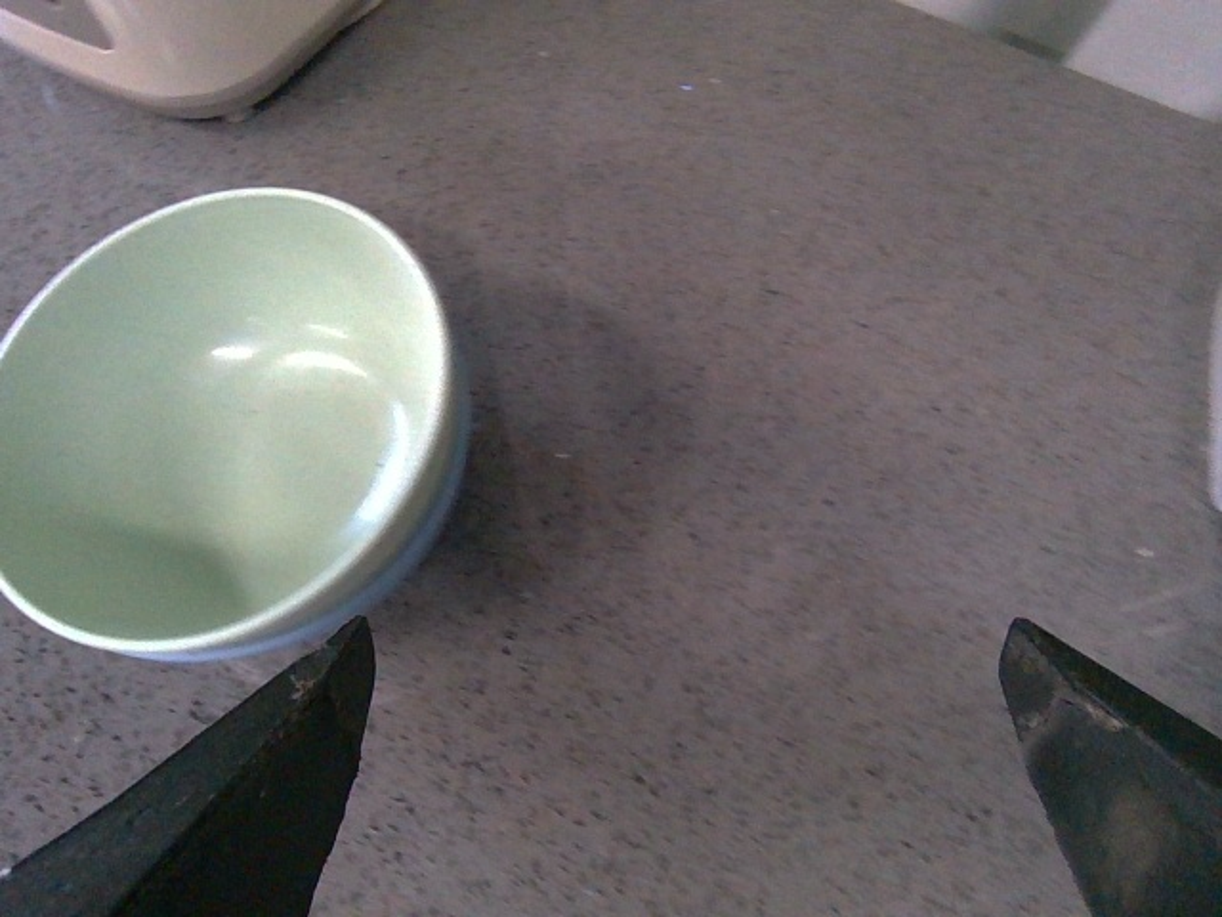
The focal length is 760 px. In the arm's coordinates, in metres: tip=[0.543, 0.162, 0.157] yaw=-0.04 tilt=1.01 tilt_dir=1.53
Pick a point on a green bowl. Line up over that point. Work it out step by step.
Green bowl: at (210, 411)
Spot straight below the gripper: (628, 771)
Error right in the image ~ -0.146 m
Error up in the image ~ 0.110 m
Image right, in the arm's axes = (cos(yaw), sin(yaw)) = (cos(-0.04), sin(-0.04)) = (0.999, -0.040)
Image up, in the arm's axes = (-sin(yaw), cos(yaw)) = (0.040, 0.999)
Move = error right * image right + error up * image up = -0.146 * (0.999, -0.040) + 0.110 * (0.040, 0.999) = (-0.141, 0.116) m
Target = tip + move = (0.543, 0.162) + (-0.141, 0.116) = (0.402, 0.278) m
Length of the move = sqrt((-0.141)**2 + 0.116**2) = 0.183 m
Lined up already (within 0.02 m)? 0.183 >= 0.02, so no
